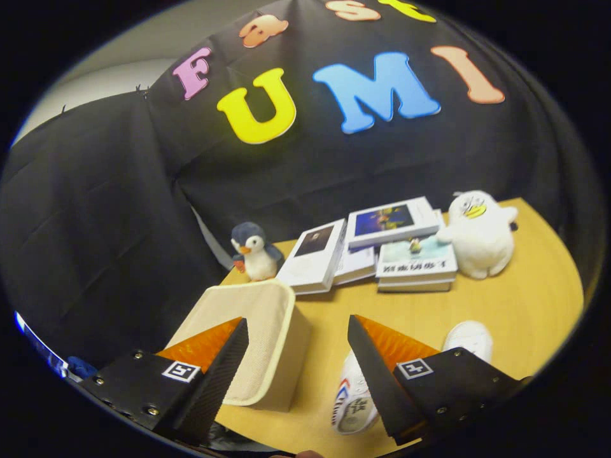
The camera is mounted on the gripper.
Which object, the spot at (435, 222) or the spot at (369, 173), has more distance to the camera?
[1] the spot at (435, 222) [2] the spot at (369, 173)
2
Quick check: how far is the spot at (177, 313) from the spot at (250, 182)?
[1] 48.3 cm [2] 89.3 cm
2
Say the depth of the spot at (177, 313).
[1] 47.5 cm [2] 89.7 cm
2
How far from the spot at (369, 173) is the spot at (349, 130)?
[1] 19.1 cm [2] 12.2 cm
1
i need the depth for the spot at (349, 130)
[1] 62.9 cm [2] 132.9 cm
1
